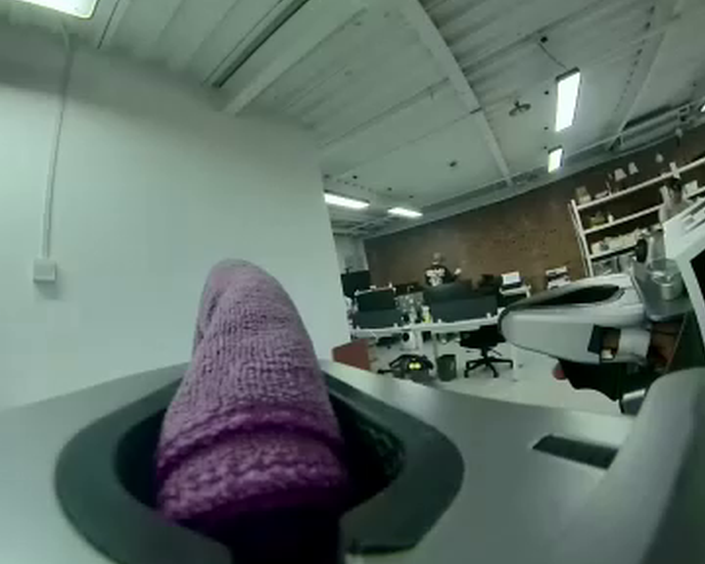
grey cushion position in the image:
Not found.
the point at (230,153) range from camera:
1.540 m.
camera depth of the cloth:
0.070 m.
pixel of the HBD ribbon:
Not visible.
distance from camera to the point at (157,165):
1.134 m.
